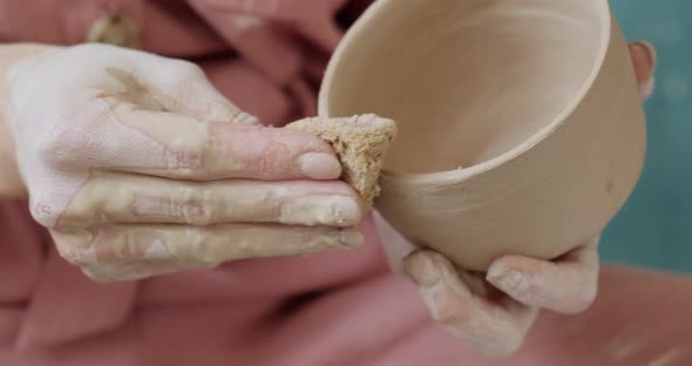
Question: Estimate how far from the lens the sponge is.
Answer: Approximately 386 mm.

